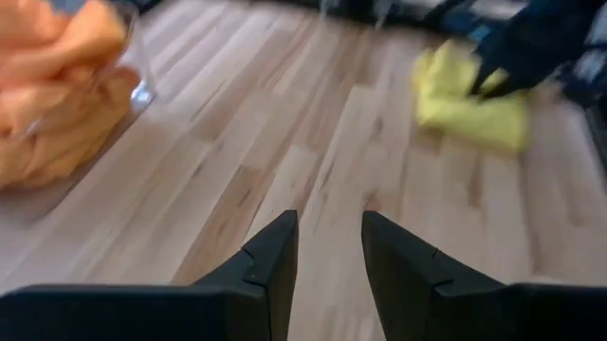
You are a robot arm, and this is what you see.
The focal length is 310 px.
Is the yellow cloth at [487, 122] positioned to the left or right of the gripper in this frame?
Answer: Right, no doubt.
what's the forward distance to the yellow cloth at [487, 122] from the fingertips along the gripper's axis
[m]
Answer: About 0.288 m, forward only.
